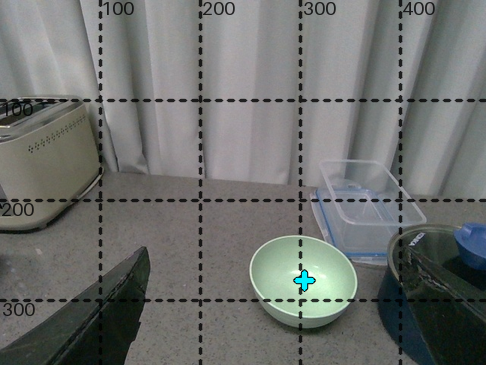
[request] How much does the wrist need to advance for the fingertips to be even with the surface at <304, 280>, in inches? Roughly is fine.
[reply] 9
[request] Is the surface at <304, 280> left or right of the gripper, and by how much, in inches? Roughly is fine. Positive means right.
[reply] 3
